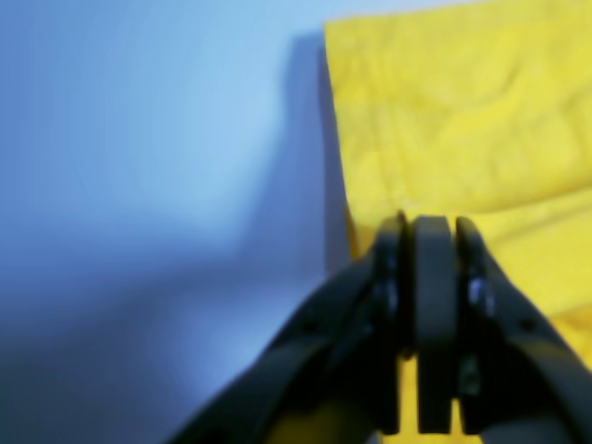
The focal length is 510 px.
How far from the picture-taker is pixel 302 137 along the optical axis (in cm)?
23.1

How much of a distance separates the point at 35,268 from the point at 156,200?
0.211 feet

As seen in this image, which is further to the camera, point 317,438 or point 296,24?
point 296,24

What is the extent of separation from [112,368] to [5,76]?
144mm

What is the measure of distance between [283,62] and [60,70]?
104mm

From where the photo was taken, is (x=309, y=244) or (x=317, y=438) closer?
(x=317, y=438)

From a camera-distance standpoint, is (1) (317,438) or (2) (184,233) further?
(2) (184,233)

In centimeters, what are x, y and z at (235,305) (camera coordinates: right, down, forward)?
(-2.5, 3.7, 23.1)

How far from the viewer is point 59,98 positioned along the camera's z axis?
0.27 metres

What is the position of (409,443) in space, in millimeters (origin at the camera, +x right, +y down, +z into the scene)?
(44, 88, 191)

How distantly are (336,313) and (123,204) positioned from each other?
0.603 ft

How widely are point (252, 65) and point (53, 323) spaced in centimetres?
14.6

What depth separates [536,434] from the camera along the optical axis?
0.07 metres

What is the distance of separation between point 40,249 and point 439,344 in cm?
22.0

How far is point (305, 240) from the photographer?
224 mm

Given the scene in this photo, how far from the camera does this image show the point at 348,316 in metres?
0.09

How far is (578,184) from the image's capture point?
18.9 centimetres

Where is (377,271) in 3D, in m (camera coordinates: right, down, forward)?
(0.016, 0.010, 0.097)

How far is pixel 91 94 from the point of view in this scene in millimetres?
262

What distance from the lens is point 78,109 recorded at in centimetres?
26.3

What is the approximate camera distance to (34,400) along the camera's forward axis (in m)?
0.25
